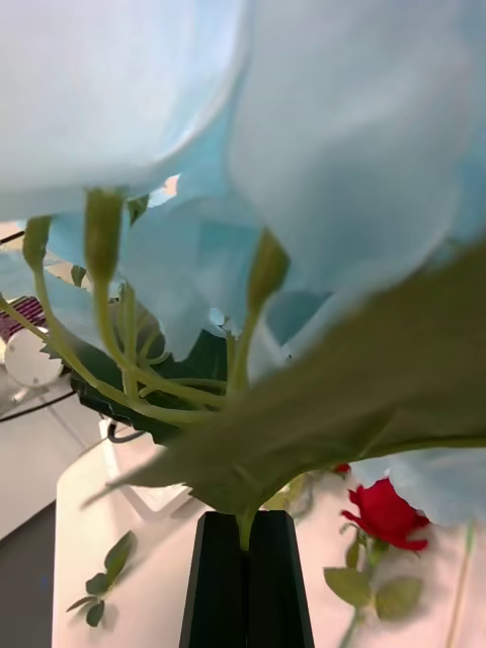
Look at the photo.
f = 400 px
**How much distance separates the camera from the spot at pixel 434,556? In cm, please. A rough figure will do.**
Its depth is about 41 centimeters.

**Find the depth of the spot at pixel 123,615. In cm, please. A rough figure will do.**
54 centimeters from the camera.

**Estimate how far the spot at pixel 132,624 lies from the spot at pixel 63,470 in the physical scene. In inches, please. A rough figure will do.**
Best guess: 83 inches.

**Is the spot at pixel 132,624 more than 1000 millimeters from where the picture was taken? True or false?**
false

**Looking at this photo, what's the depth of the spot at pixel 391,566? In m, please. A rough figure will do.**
Around 0.42 meters.

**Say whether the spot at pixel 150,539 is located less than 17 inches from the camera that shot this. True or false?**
false

